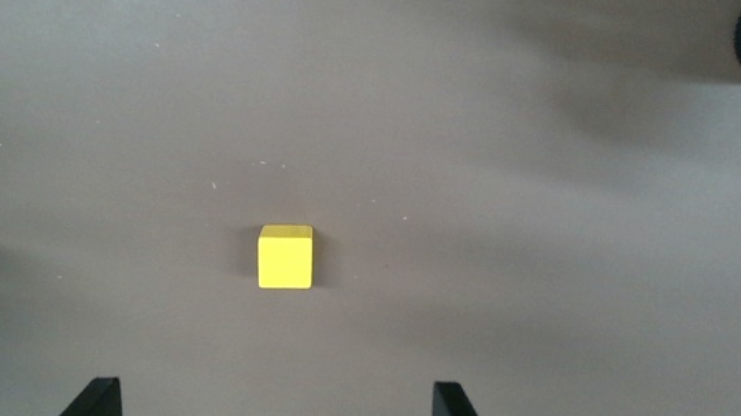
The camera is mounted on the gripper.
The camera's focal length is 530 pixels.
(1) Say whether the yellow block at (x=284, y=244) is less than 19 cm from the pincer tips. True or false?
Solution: False.
